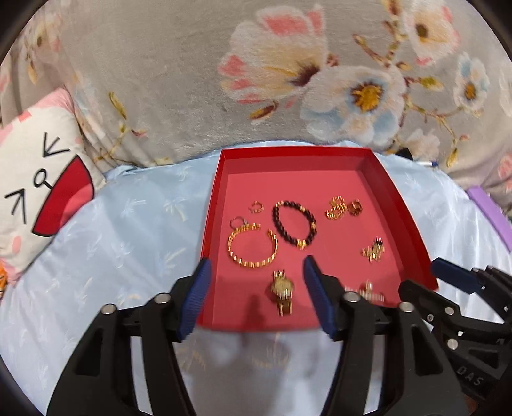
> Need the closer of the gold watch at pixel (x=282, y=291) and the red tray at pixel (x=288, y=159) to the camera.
The gold watch.
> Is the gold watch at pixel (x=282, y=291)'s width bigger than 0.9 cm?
Yes.
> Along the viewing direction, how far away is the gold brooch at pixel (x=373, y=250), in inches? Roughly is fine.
8 in.
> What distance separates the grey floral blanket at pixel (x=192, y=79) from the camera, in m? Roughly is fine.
0.27 m.
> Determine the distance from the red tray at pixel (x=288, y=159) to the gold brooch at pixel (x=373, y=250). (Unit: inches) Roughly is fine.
7 in.
